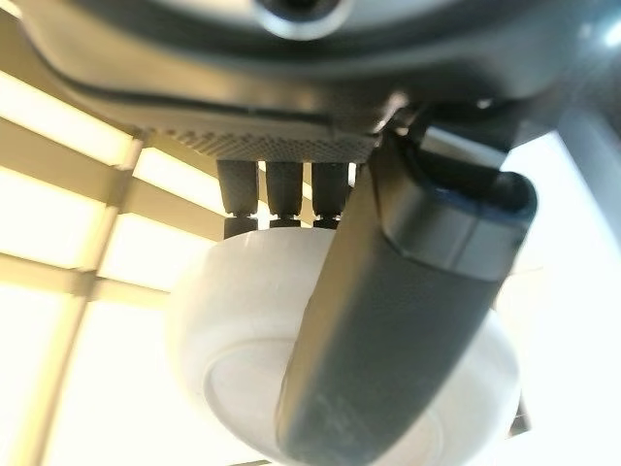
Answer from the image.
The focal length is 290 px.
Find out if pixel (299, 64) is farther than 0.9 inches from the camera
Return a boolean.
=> True
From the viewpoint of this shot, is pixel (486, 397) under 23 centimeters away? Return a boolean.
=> True
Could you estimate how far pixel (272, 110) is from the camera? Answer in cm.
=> I'd estimate 5.4 centimeters.
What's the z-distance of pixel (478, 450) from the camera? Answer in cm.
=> 15.2 centimeters from the camera.
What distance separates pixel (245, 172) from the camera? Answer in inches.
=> It's roughly 5.1 inches from the lens.
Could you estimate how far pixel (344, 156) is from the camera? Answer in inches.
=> I'd say 2.9 inches.
